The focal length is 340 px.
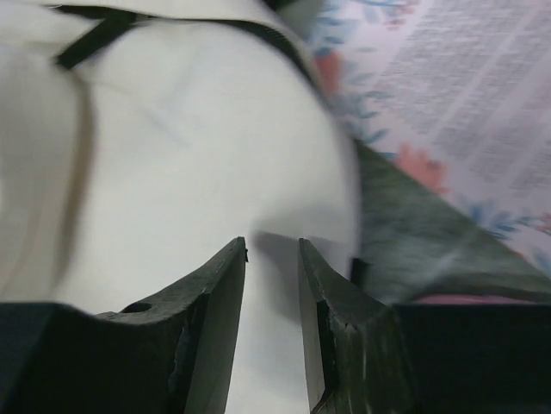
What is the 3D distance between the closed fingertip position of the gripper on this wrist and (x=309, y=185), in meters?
0.036

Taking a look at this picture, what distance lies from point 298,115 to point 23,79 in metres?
0.144

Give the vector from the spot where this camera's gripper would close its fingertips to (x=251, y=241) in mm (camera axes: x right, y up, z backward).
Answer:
(-10, 0, -24)

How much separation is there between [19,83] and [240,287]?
0.516 feet

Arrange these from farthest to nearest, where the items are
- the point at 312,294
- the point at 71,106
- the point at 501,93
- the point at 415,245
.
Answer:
1. the point at 415,245
2. the point at 71,106
3. the point at 501,93
4. the point at 312,294

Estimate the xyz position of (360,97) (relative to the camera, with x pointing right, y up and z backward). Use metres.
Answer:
(0.040, 0.056, -0.175)

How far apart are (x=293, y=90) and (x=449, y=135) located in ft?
0.272

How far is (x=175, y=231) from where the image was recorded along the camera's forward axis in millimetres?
185

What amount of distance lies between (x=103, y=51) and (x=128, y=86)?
23mm

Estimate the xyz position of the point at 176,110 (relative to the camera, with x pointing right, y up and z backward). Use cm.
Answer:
(-5.3, 4.8, -17.1)

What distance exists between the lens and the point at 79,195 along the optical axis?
0.646 ft

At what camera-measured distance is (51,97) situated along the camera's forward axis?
7.06 inches

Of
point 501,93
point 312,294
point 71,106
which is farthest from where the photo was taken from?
point 71,106

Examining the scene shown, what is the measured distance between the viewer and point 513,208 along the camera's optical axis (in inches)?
6.72

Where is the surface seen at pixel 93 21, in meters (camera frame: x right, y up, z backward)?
(-0.099, 0.096, -0.175)

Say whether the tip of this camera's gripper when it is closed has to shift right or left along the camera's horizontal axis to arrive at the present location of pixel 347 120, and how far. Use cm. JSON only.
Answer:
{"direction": "right", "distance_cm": 3.9}

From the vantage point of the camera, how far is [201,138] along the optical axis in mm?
172

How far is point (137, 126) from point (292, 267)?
11.2 centimetres

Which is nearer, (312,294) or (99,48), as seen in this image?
(312,294)

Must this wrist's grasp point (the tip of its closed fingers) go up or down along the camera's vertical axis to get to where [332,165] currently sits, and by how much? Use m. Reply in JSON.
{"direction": "up", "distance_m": 0.037}

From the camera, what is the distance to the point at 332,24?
0.170m

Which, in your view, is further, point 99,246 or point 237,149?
point 99,246

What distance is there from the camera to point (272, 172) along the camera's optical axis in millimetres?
166

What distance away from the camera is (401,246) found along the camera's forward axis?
214 mm

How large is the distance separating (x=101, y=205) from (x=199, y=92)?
8.9 centimetres

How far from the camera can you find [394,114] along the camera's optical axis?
173 millimetres

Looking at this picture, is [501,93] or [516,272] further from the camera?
[516,272]
